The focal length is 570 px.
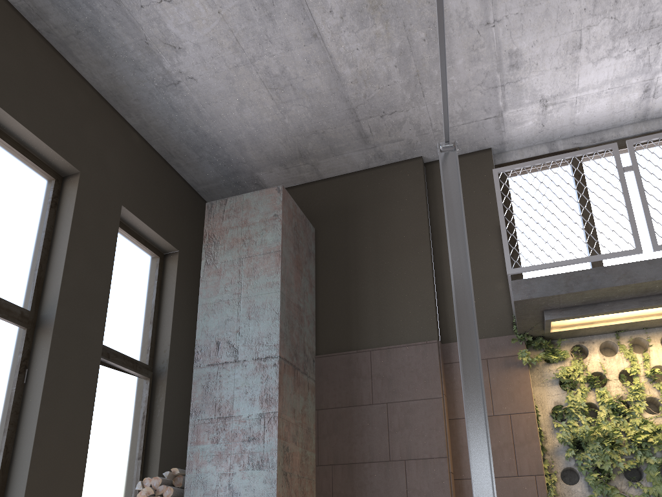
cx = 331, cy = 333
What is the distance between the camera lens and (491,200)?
5431 mm

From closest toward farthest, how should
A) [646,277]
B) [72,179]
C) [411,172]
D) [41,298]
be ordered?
[646,277] → [41,298] → [72,179] → [411,172]

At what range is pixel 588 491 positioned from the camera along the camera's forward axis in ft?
14.6

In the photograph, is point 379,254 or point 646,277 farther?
point 379,254

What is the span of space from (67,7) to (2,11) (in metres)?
0.43

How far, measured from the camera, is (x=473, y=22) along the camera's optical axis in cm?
429

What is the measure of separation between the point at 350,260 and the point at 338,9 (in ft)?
7.21

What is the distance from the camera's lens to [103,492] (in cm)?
457

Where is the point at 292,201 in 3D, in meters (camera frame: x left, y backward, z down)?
(0.36, -5.35, -1.25)

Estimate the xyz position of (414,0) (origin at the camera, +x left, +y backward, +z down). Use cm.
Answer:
(-60, -411, -241)

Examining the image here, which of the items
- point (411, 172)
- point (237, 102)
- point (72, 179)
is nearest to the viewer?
point (72, 179)

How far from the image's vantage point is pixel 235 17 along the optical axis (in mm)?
4215

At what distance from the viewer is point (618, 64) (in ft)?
15.3

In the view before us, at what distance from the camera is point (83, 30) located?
4303 millimetres

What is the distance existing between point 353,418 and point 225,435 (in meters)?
1.16

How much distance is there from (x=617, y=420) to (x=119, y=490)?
4107 mm

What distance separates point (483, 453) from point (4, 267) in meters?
3.70

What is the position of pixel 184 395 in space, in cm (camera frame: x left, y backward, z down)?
(142, -549, 59)

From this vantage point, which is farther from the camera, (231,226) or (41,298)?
(231,226)

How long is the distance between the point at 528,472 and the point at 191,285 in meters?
3.68

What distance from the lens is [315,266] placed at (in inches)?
225

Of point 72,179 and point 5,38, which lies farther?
point 72,179

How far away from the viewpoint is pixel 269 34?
14.3 ft
